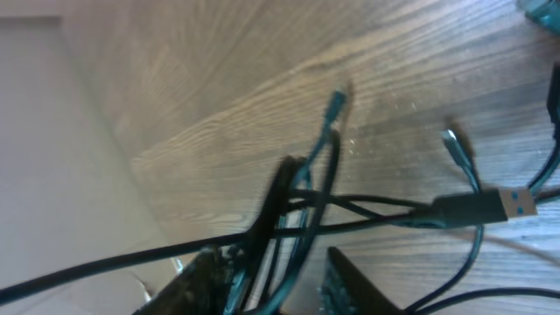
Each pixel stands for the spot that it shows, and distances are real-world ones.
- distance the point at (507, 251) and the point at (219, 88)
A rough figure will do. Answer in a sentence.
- A string stretched from the point at (507, 251) to the point at (219, 88) would measure 33 cm.
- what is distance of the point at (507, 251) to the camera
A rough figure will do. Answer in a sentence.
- The point at (507, 251) lies at roughly 21 cm from the camera.
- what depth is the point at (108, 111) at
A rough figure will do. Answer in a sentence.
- The depth of the point at (108, 111) is 71 cm.
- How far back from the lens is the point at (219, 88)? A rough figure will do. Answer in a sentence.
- The distance from the camera to the point at (219, 88) comes out to 37 cm.
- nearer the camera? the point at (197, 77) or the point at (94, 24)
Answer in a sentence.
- Measured from the camera, the closer of the point at (197, 77) and the point at (94, 24) is the point at (197, 77).
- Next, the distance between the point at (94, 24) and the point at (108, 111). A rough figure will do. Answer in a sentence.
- Measured point to point, the point at (94, 24) and the point at (108, 111) are 22 cm apart.
